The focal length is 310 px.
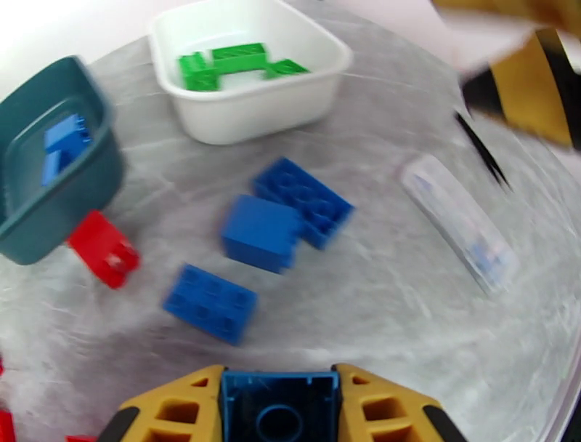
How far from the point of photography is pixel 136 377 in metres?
0.158

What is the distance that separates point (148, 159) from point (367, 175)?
187mm

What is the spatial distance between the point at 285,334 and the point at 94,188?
0.549 ft

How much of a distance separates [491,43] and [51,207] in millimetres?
586

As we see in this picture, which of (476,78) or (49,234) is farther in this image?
(49,234)

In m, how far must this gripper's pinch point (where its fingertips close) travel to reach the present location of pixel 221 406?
0.030

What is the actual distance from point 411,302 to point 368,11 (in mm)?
552

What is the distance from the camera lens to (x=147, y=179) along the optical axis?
0.764ft

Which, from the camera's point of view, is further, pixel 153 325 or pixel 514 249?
pixel 514 249

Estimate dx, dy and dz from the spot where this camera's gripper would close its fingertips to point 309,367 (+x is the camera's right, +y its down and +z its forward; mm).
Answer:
(14, 35, 78)

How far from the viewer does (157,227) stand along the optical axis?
0.212 meters

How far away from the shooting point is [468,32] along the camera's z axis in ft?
1.126

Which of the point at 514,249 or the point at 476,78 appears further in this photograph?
the point at 514,249

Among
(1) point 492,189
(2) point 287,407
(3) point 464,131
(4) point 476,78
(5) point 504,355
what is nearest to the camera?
(2) point 287,407

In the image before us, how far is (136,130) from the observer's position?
26.3 cm

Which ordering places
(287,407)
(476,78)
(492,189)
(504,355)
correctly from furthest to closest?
(492,189), (504,355), (476,78), (287,407)

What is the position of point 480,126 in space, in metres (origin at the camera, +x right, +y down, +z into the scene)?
(0.240, -0.121, 0.292)

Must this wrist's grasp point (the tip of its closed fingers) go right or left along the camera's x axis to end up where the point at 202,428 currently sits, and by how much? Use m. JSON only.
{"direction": "left", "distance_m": 0.019}

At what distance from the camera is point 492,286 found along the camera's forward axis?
182 mm

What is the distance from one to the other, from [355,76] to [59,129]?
326 mm

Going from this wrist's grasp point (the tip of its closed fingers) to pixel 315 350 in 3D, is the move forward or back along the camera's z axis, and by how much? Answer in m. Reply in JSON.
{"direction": "forward", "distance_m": 0.084}

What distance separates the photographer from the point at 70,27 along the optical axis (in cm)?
27.8

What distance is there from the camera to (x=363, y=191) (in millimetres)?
233

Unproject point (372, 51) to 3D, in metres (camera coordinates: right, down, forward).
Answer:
(0.127, -0.245, 0.359)

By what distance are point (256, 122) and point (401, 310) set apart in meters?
0.174

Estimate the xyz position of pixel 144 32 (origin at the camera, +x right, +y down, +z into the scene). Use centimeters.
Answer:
(-22.4, -31.8, 38.0)

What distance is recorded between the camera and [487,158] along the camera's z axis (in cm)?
25.9
